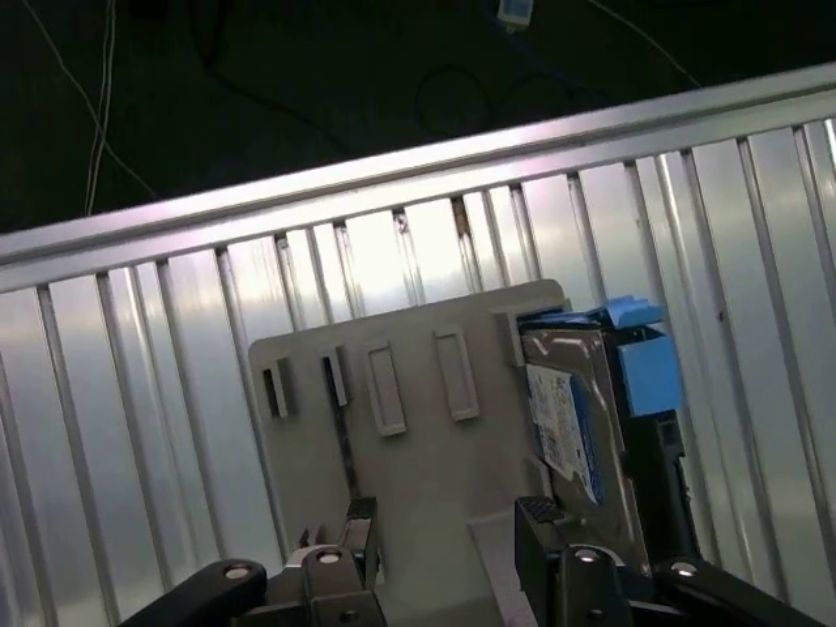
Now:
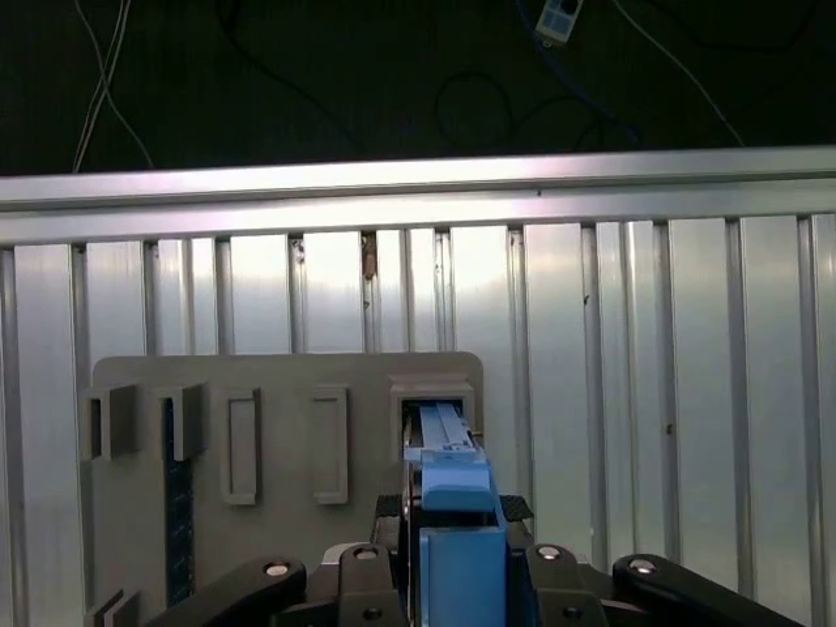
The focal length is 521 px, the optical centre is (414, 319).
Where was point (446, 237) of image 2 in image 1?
[517, 192]
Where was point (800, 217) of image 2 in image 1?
[794, 128]
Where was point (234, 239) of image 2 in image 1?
[348, 222]
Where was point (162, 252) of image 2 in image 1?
[291, 242]
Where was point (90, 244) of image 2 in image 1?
[231, 246]
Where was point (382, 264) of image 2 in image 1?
[472, 221]
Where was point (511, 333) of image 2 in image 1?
[584, 260]
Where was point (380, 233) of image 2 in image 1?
[466, 196]
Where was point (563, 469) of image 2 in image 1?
hidden
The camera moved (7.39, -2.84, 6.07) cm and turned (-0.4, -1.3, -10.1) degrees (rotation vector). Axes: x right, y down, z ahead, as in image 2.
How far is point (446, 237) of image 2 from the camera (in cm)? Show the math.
In image 1: (517, 192)
Lens distortion: small
With the camera's turn undone = (517, 192) rotated by (0.4, 1.3, 10.1) degrees = (551, 209)
Disparity in x = 551 − 446 = 105 px
Pixels from centre = 551 − 414 = 137 px
Depth = (focal length × move right − pixels from centre × move ahead) / disparity = (521 × 7.39 − 137 × 6.07) / 105 = (3850.19 − 831.59) / 105 = 3018.6 / 105 = 28.7 cm
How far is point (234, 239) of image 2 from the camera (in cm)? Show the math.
In image 1: (348, 222)
Lens distortion: small
With the camera's turn undone = (348, 222) rotated by (0.4, 1.3, 10.1) degrees = (378, 209)
Disparity in x = 378 − 234 = 144 px
Pixels from centre = 378 − 414 = -36 px
Depth = (focal length × move right − pixels from centre × move ahead) / disparity = (521 × 7.39 − (-36) × 6.07) / 144 = (3850.19 − (-218.52)) / 144 = 4068.71 / 144 = 28.3 cm
